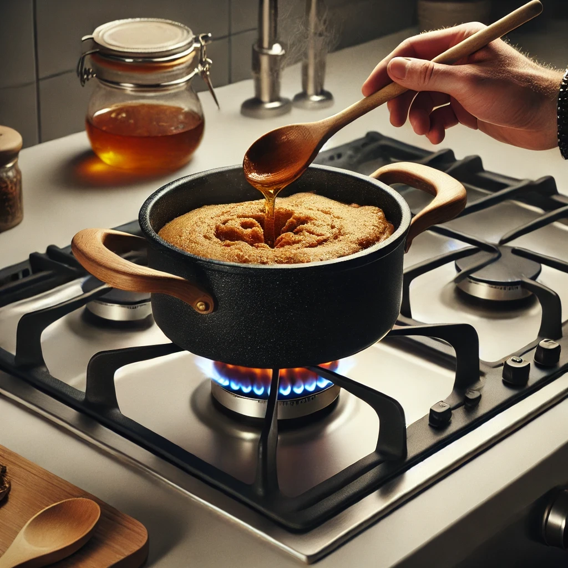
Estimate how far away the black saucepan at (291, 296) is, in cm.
114.1
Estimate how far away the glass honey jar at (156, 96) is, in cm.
150.2
